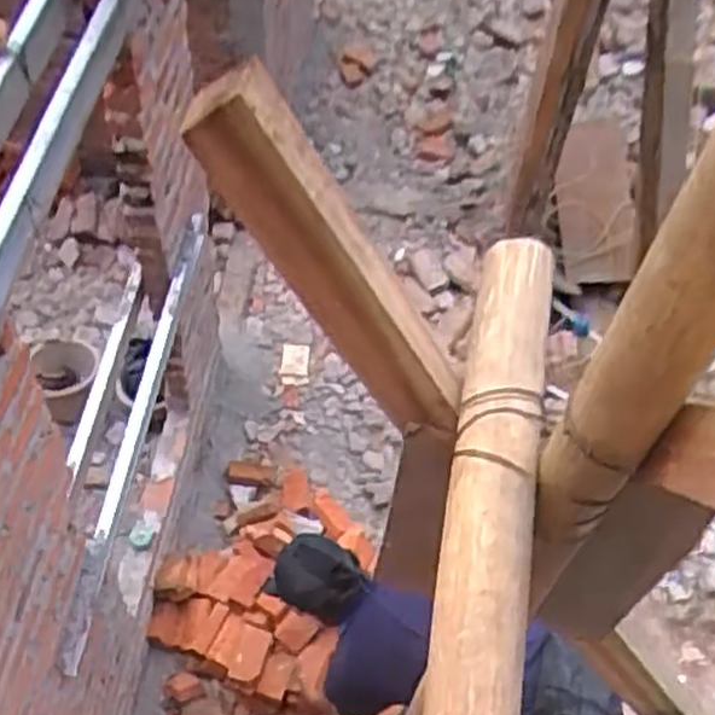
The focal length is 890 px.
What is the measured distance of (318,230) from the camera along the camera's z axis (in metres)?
0.58

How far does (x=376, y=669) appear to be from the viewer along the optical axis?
1.77 m

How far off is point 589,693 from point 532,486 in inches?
46.25

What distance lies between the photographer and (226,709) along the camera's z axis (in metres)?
2.37

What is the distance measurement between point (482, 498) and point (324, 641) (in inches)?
75.78

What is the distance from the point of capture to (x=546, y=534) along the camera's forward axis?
26.82 inches

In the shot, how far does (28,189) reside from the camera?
132.5 cm

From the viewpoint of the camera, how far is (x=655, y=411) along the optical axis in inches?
21.75

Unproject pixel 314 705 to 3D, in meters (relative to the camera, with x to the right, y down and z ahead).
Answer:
(-0.110, 0.929, 2.261)

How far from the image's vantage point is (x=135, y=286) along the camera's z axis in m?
2.32

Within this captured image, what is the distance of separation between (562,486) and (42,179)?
39.02 inches

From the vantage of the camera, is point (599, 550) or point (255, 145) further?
point (599, 550)

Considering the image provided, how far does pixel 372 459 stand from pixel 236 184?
2.31 m

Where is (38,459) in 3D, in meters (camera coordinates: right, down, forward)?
(-0.568, 0.179, 1.522)

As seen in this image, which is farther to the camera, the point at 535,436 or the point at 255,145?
the point at 535,436

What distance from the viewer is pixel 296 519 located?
8.804 feet

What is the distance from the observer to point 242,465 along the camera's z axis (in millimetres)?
2864

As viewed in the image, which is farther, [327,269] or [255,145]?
[327,269]

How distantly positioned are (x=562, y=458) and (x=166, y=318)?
1.75m

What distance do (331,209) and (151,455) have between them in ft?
7.53

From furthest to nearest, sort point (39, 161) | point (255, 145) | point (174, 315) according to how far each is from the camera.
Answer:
point (174, 315) → point (39, 161) → point (255, 145)

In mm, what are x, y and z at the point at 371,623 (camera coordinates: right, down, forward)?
(30, 534, 1734)

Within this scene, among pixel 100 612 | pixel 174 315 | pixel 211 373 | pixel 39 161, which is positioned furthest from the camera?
pixel 211 373
